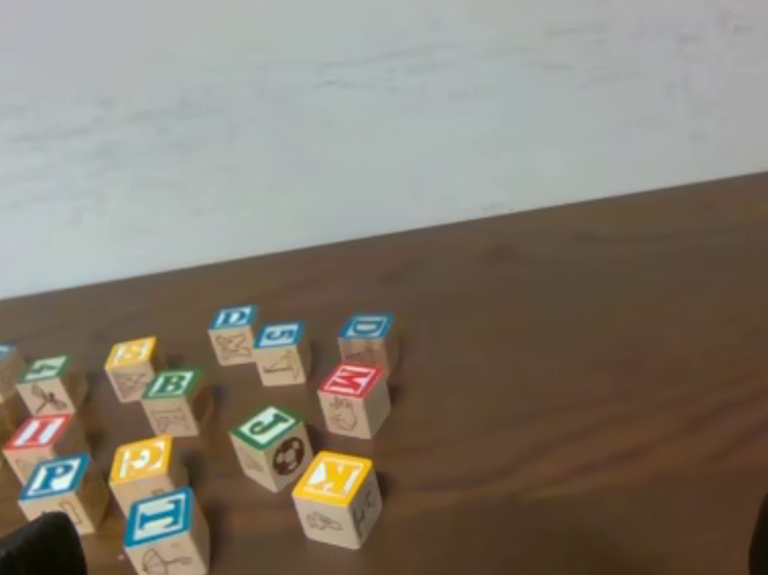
<question>Suppose the image is mirrored top-to-bottom; is the block near (338,492) then positioned lower in it than the yellow-faced cube near (131,362)?</question>
<answer>no</answer>
<question>Cutting the photo along a vertical line between the block near (338,492) and the yellow-faced cube near (131,362), which half, right or left, would the block near (338,492) end up in?</question>
<answer>right</answer>
<question>If the photo were rotated 90 degrees clockwise, which would be further right: the block near (338,492) or the yellow-faced cube near (131,362)?</question>
<answer>the yellow-faced cube</answer>
<question>If motion from the block near (338,492)'s position to the yellow-faced cube near (131,362)'s position continued one more equal step, would it end up to the right or left of the yellow-faced cube near (131,362)?</question>
<answer>left</answer>
